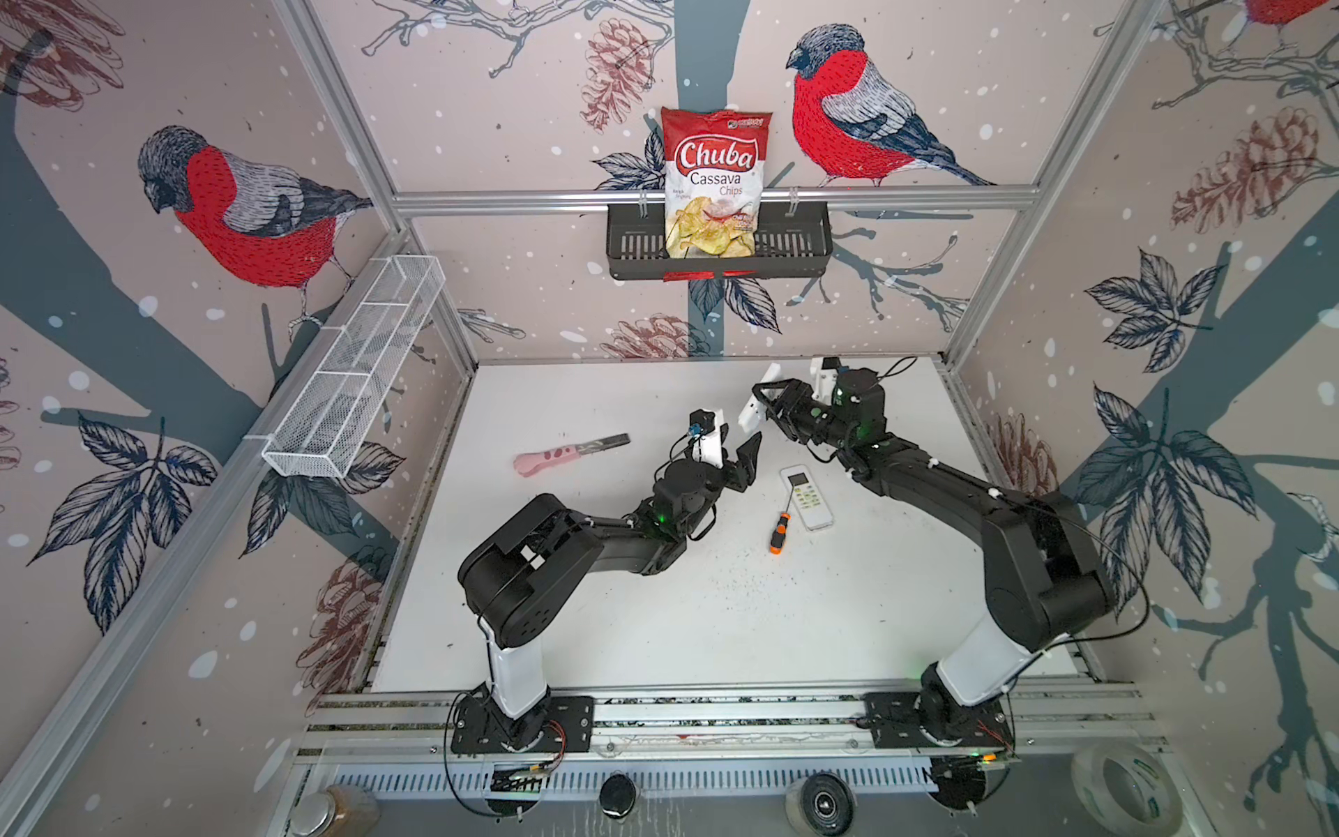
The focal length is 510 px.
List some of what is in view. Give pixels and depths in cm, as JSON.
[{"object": "orange black screwdriver", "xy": [777, 541], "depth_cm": 91.5}, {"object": "aluminium base rail", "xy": [801, 727], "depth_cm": 75.4}, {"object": "Chuba cassava chips bag", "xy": [715, 160], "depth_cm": 84.1}, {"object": "pink handled knife", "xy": [536, 461], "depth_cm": 102.3}, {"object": "clear tape roll", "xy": [1127, 787], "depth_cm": 70.9}]
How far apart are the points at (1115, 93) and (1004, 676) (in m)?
0.89
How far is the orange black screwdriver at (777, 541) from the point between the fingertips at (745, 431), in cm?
22.0
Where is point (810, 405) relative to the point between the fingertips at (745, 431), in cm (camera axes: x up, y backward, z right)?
4.4, 5.7, 9.6
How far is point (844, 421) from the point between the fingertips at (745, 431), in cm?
18.0
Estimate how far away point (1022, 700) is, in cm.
77.4
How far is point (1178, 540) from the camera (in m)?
0.70
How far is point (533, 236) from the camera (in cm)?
103.3
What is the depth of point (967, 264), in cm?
107.9
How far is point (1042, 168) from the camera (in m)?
0.92
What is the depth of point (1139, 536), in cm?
75.9
